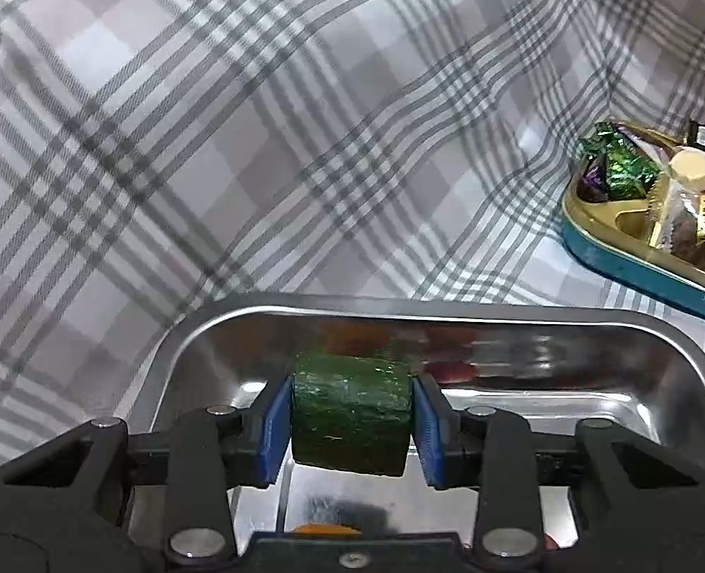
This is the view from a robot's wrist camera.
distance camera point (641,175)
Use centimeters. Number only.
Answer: 32.0
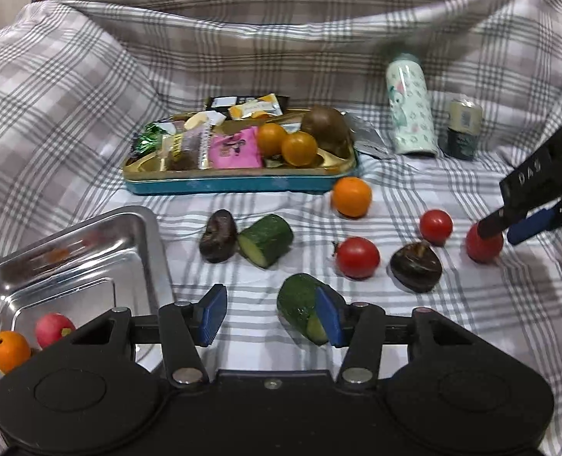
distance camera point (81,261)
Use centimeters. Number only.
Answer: 24.1
